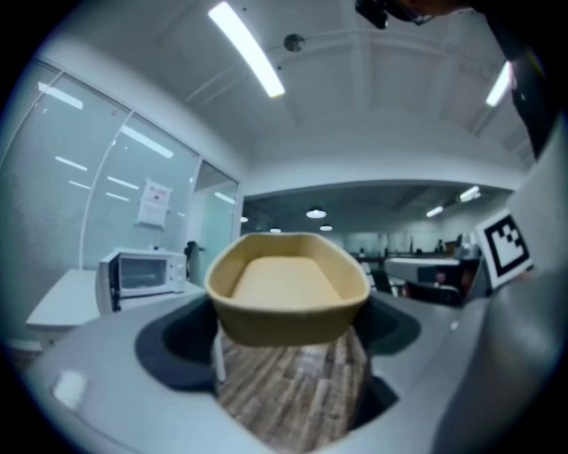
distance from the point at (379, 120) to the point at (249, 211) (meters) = 4.96
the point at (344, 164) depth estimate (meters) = 1.89
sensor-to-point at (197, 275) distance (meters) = 2.32
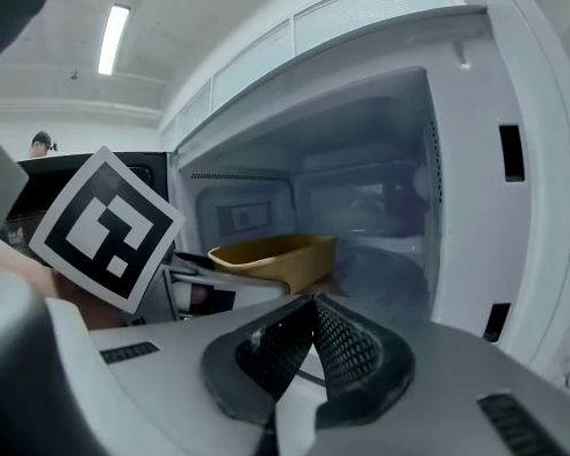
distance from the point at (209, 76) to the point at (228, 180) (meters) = 2.23
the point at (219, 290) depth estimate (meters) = 0.13
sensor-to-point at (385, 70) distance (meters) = 0.05
